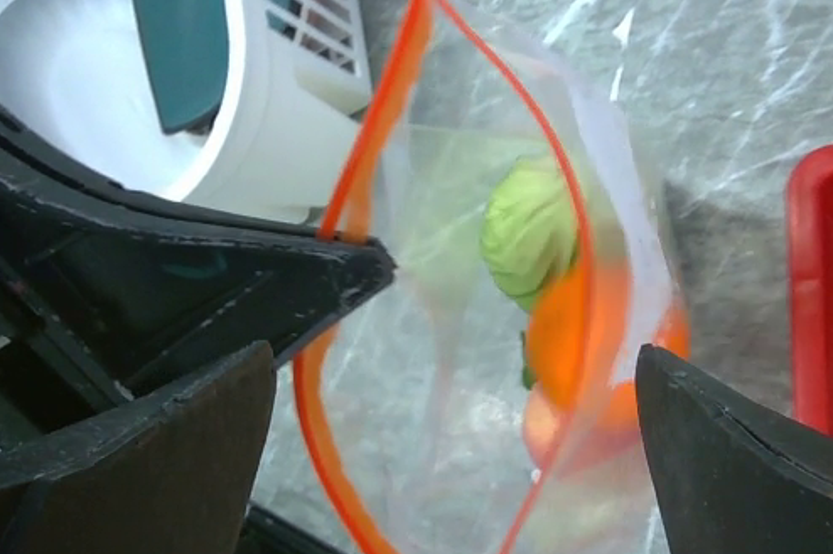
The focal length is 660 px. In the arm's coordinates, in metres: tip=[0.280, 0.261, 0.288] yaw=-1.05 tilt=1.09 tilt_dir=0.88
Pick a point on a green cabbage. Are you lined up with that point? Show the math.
Green cabbage: pixel (530, 224)
Spot straight below the gripper: (741, 353)
Error right in the picture ≈ -0.076 m
Error up in the picture ≈ 0.066 m
Picture right, in the arm's axes = (cos(yaw), sin(yaw)) = (cos(-1.05), sin(-1.05)) = (0.498, -0.867)
Picture up, in the arm's axes = (-sin(yaw), cos(yaw)) = (0.867, 0.498)
Move = error right × picture right + error up × picture up = -0.076 × (0.498, -0.867) + 0.066 × (0.867, 0.498) = (0.019, 0.099) m
Target = tip + move = (0.280, 0.261) + (0.019, 0.099) = (0.299, 0.360) m
Distance to move = √(0.019² + 0.099²) = 0.101 m
Lined up (within 0.02 m)? 0.101 ≥ 0.02, so no
